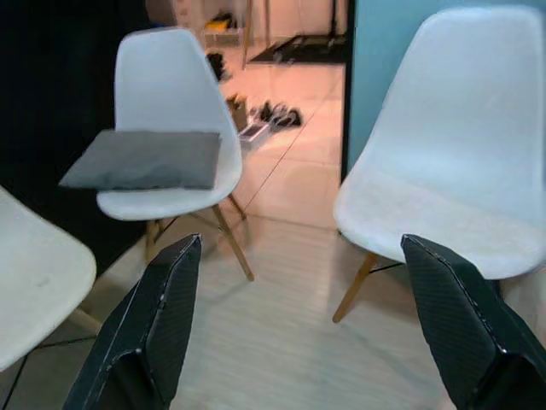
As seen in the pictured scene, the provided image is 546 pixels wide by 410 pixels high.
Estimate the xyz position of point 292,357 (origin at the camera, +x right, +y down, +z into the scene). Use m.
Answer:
(0.053, 0.417, 0.939)

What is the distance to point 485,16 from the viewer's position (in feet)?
2.584

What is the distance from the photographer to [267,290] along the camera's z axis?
114.1 cm

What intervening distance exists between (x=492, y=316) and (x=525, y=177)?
888 millimetres

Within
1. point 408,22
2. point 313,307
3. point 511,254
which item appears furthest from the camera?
point 313,307

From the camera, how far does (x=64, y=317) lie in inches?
26.33

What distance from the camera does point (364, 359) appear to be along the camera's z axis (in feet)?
3.011

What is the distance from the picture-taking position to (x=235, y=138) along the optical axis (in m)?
1.098

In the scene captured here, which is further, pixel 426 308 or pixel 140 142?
pixel 140 142

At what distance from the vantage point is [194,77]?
110.7 centimetres

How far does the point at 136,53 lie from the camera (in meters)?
1.105

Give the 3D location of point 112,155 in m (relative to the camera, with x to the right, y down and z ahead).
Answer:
(-0.439, -0.126, 0.962)

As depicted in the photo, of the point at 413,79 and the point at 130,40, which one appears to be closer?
the point at 413,79

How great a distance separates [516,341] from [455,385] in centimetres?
1.8

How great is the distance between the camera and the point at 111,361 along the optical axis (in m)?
0.066

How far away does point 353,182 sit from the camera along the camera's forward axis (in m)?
0.875

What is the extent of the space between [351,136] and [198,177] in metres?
0.481

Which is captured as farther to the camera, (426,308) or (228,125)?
(228,125)

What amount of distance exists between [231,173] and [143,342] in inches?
35.84

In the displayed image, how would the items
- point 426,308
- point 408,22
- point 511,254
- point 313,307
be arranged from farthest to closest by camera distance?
1. point 313,307
2. point 408,22
3. point 511,254
4. point 426,308

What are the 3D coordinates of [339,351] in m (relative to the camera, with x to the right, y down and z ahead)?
(0.178, 0.402, 0.940)

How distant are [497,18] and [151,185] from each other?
0.908 m

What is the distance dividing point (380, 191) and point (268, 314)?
50.4 centimetres
